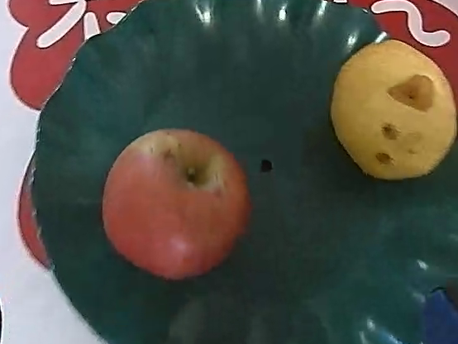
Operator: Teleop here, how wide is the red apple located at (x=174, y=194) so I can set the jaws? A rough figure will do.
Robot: around 63 mm
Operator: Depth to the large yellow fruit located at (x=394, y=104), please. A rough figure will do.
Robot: around 236 mm
